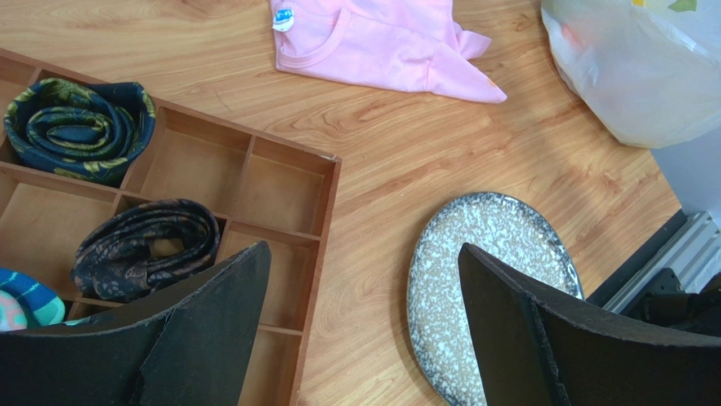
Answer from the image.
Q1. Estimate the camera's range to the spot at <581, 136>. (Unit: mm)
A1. ~616 mm

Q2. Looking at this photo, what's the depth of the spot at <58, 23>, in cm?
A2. ~34.5 cm

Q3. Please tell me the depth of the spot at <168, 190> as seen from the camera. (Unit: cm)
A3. ~34.1 cm

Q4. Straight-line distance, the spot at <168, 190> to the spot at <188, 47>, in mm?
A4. ~163 mm

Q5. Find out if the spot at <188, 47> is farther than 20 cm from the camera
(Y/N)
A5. Y

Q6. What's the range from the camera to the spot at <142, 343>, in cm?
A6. ~6.4 cm

